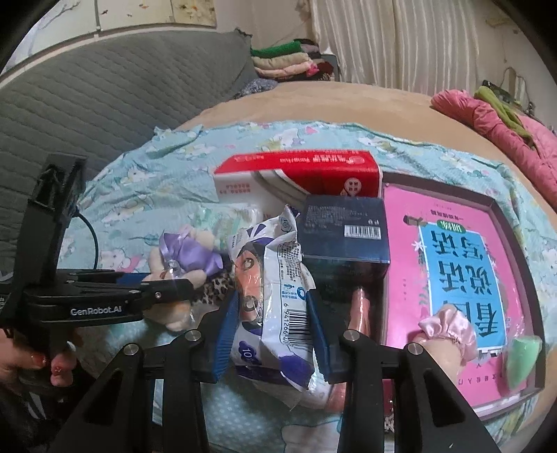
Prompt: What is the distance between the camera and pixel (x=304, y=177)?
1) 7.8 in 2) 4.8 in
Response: 1

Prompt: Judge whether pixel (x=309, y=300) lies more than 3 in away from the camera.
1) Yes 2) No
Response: 1

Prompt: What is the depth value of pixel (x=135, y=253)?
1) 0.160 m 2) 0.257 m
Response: 2

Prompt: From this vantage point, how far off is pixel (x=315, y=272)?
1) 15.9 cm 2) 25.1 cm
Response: 1

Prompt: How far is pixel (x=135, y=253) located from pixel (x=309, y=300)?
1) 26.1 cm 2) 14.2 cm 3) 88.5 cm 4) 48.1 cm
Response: 1

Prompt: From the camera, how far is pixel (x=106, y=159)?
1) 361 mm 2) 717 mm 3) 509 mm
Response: 3

